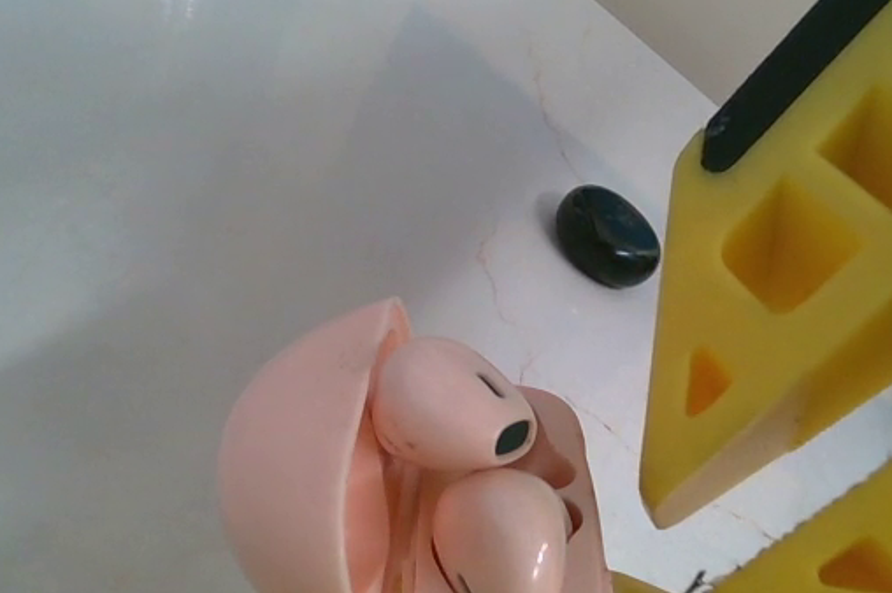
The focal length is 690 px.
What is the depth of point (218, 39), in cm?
24.5
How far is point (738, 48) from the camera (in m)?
0.60
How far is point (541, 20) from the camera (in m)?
0.46
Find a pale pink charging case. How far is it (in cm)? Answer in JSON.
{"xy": [325, 527], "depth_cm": 5.7}
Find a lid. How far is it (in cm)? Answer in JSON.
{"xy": [306, 479], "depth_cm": 5.9}
